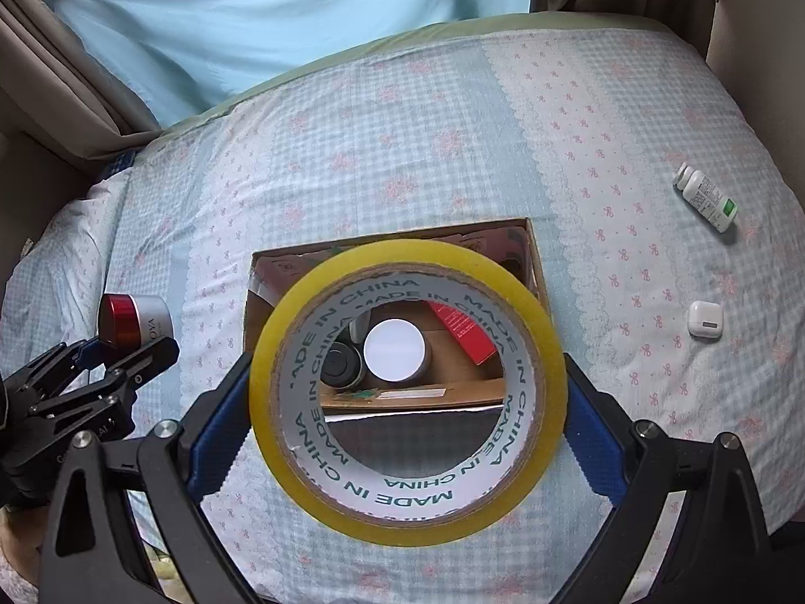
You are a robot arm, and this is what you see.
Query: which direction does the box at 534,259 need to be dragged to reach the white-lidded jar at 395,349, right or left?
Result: left
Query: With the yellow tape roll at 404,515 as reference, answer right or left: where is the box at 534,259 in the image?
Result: right
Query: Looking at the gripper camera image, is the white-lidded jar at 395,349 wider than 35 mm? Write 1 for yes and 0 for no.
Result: 1
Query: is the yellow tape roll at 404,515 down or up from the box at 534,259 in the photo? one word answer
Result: down
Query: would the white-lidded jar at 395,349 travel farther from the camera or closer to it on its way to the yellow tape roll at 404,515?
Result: closer
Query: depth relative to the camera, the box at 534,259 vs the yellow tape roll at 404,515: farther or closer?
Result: farther
